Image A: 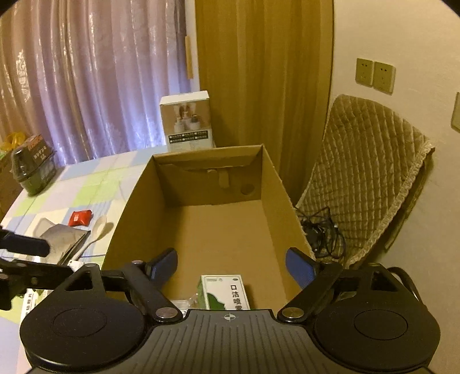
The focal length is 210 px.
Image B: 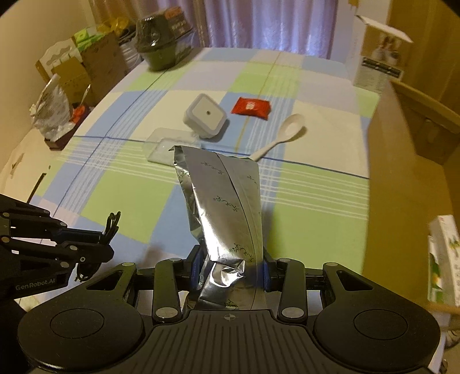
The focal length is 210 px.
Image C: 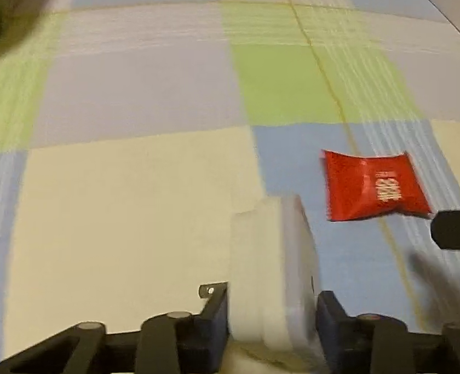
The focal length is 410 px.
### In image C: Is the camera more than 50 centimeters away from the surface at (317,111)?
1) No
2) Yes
1) No

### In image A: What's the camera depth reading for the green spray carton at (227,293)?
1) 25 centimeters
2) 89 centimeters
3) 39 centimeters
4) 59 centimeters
1) 25 centimeters

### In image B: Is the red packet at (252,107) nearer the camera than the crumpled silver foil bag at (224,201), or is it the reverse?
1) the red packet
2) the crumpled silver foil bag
2) the crumpled silver foil bag

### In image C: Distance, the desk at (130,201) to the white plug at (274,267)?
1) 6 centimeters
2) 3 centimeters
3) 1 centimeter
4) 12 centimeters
4) 12 centimeters

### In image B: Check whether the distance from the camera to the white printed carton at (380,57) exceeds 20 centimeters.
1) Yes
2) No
1) Yes

